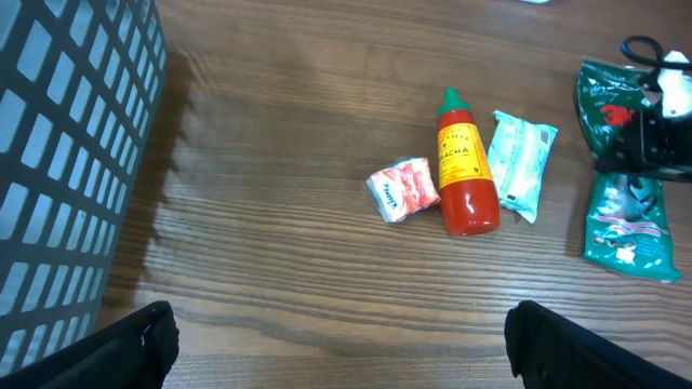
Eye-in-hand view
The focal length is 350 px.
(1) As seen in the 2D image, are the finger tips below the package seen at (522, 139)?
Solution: Yes.
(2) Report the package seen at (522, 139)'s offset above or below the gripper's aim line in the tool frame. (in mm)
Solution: 51 millimetres down.
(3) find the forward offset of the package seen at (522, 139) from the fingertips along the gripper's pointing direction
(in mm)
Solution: ~332 millimetres.
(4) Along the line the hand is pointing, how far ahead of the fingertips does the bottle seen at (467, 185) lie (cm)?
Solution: ~26.2 centimetres.
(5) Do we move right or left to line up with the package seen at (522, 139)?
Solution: Right.
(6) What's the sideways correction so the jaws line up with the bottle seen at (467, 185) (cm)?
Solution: 12.6 centimetres to the right.
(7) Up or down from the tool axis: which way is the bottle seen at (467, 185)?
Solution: Down.
